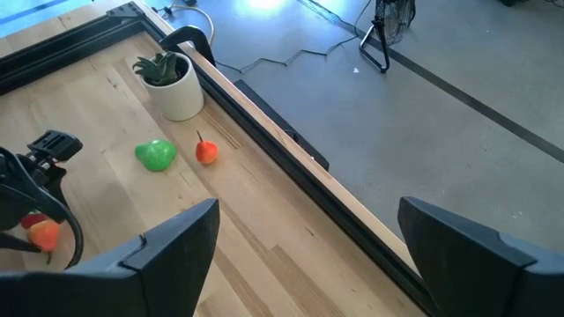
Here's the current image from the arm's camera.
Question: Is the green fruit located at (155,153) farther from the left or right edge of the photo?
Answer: right

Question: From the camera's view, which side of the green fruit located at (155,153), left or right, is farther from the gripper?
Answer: left

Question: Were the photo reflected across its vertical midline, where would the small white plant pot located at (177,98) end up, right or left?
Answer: right

